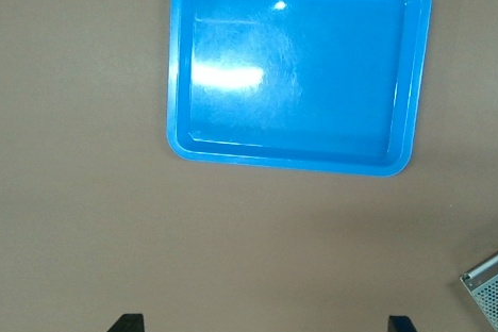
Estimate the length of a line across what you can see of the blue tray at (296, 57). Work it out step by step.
Real span ≈ 33.1 cm
Edges: (170, 54), (421, 75)
Apparent span = √((421 − 170)² + (75 − 54)²) = 252 px
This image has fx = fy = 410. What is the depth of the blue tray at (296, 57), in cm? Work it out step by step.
Depth = focal length × real span ÷ apparent span = 410 × 33.1 ÷ 252 = 53.9 cm
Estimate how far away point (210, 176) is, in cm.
59.6
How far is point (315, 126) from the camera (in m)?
0.582
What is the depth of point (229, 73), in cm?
56.9
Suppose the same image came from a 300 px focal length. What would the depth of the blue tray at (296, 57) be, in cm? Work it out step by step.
Depth = focal length × real span ÷ apparent span = 300 × 33.1 ÷ 252 = 39.4 cm
